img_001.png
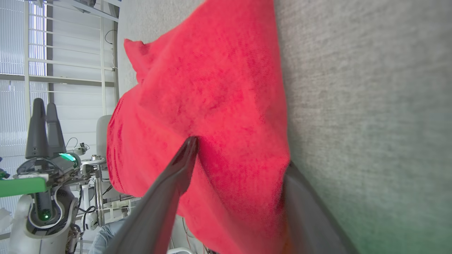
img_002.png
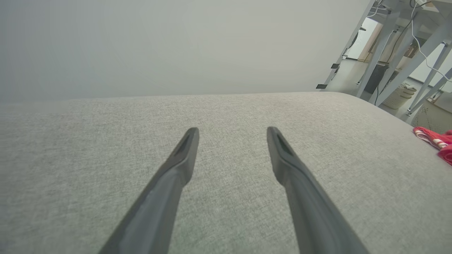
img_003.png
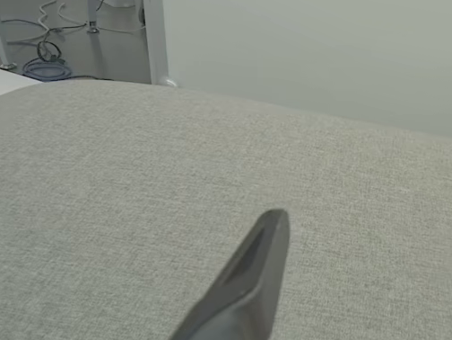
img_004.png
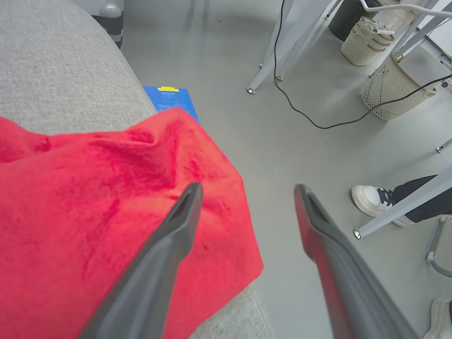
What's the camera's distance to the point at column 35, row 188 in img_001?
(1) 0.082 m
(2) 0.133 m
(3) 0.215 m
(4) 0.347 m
3
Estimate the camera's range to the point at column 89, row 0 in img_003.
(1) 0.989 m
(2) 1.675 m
2
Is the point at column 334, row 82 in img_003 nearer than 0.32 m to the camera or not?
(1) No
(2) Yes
1
